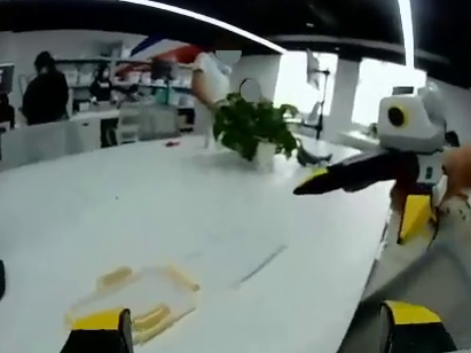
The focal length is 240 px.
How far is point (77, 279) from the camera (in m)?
0.293
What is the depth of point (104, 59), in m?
3.537
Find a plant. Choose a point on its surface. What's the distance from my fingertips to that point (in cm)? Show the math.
Where the fingertips would meet: pixel (251, 290), depth ~ 12.4 cm
Plant: pixel (245, 124), depth ~ 85.4 cm
Forward = object depth - fingertip depth = 85.4 - 12.4 = 73.0 cm
Right of the fingertips ~ -3.4 cm
Down from the fingertips ~ -31.2 cm
Distance = sqrt(forward**2 + right**2 + down**2) = sqrt(73.0**2 + (-3.4)**2 + (-31.2)**2) = 79.5 cm
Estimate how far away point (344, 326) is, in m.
0.300
